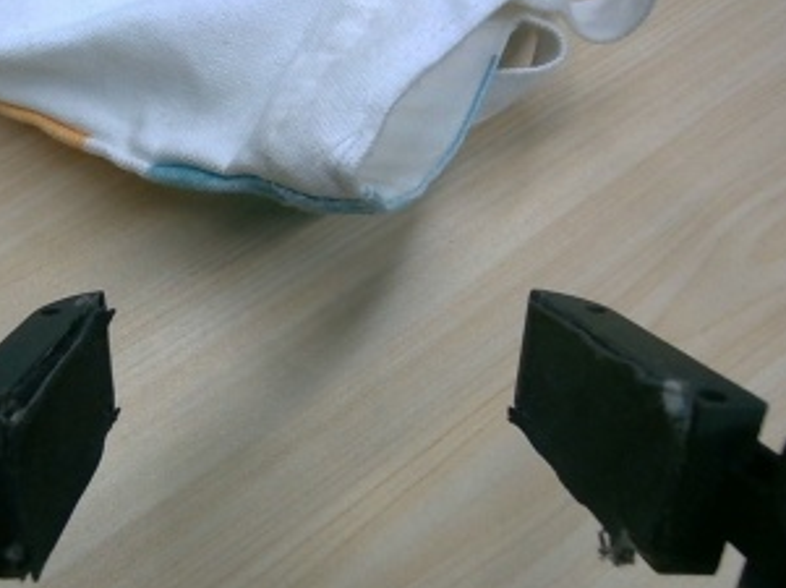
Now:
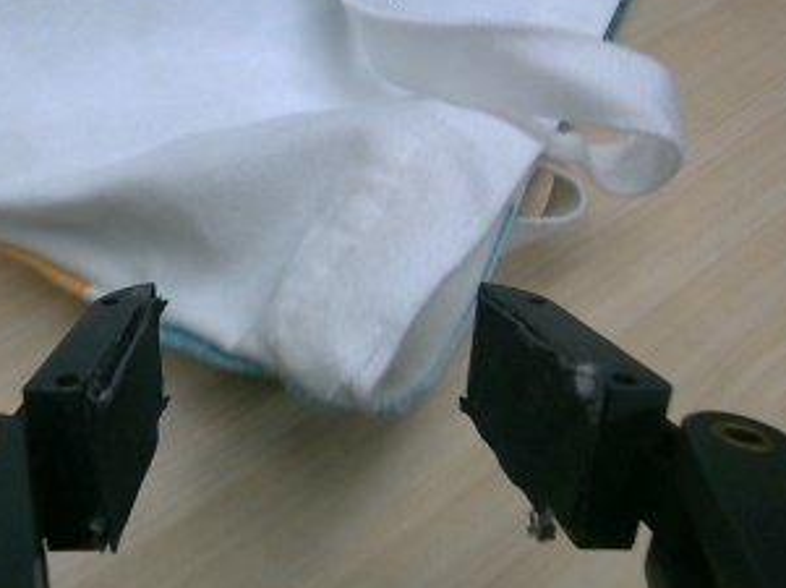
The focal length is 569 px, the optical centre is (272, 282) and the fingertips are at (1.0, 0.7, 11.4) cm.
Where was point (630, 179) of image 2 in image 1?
[609, 24]
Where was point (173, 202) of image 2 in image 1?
[167, 39]
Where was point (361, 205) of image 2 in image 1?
[345, 28]
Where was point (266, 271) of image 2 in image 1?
[257, 102]
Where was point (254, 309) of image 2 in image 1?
[246, 133]
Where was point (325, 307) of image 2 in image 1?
[312, 107]
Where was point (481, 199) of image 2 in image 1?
[459, 13]
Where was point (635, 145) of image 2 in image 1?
out of view
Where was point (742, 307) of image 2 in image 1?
[721, 162]
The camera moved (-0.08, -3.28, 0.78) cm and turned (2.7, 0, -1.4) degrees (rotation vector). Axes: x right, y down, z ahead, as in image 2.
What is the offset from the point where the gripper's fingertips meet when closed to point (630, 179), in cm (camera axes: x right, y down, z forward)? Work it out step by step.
Match in image 1: (609, 24)
Lens distortion: small
With the camera's turn undone = (609, 24) rotated by (-2.7, 0, 1.4) degrees = (608, 64)
Shift in y = 64 - 179 = -115 px
Pixels from centre = 64 - 282 = -218 px
Depth = (focal length · move down - pixels from centre · move ahead) / shift = (569 · (-3.28) - (-218) · 0.78) / (-115) = (-1866.32 - (-170.04)) / (-115) = -1696.28 / (-115) = 14.8 cm
Right of the camera = (x - centre x) · depth / focal length = (630 - 272) · 14.8 / 569 = 9.3 cm
Down from the camera = (y - centre y) · depth / focal length = (179 - 282) · 14.8 / 569 = -2.7 cm
Offset = (right, down, depth) - fingertips = (9.3, -2.7, 14.8) - (1.0, 0.7, 11.4) = (8.3, -3.4, 3.4) cm
Between the fingers? no
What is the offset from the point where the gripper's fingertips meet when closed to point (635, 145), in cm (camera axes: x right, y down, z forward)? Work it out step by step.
Match in image 1: out of view, so can't triangulate
Depth ≈ 14.2 cm
Right of the camera ≈ 9.2 cm
Down from the camera ≈ -3.5 cm
Offset = (right, down, depth) - fingertips = (9.2, -3.5, 14.2) - (1.0, 0.7, 11.4) = (8.2, -4.2, 2.8) cm
Between the fingers? no
